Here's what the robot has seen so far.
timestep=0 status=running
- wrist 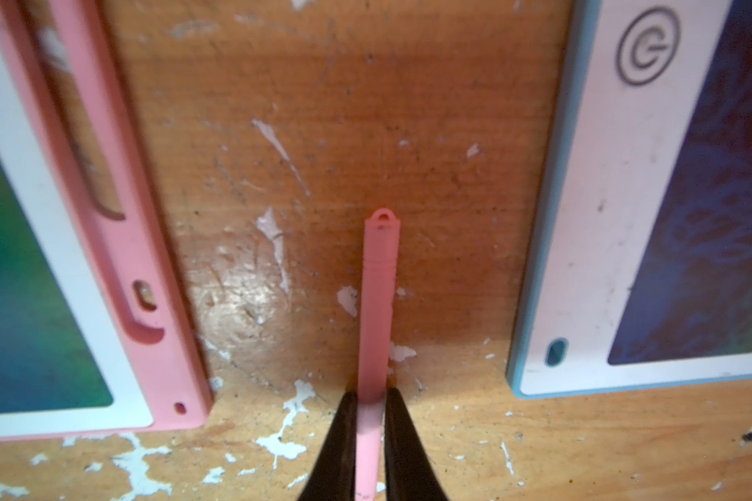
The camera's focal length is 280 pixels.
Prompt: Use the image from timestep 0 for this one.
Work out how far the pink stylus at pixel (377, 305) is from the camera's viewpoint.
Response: 7.7 centimeters.

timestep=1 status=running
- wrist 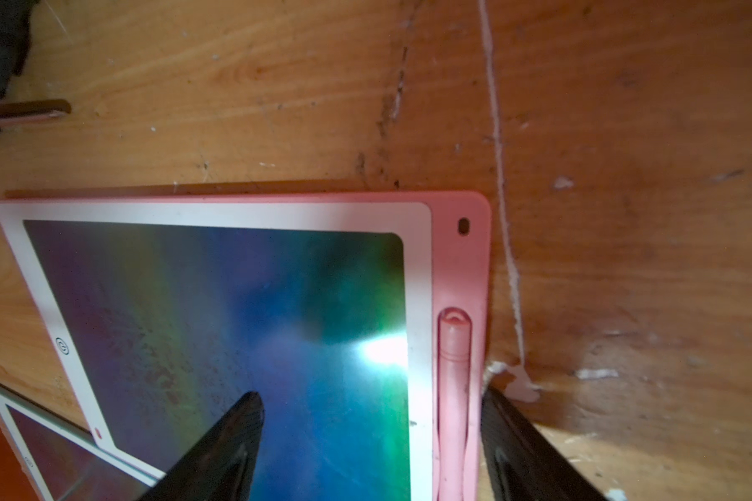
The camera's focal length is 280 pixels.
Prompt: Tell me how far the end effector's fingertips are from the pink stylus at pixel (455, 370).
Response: 2.9 centimeters.

